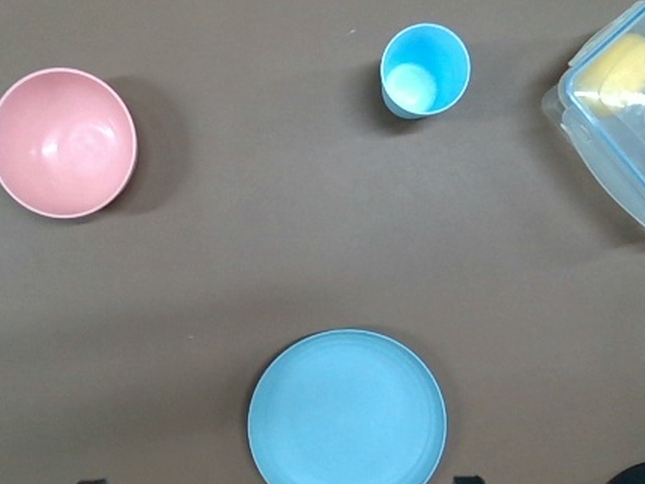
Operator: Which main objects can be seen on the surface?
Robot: Bowl, cup, plate and clear container
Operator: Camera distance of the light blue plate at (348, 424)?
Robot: 59.1 centimetres, roughly.
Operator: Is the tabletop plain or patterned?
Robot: Plain
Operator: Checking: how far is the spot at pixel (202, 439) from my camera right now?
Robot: It's 59.5 centimetres away.
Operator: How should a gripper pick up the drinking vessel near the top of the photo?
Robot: Grip it gently by its sides or rim, without squeezing hard enough to deform it.
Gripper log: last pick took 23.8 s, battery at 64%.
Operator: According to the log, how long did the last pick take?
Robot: 23.8 s
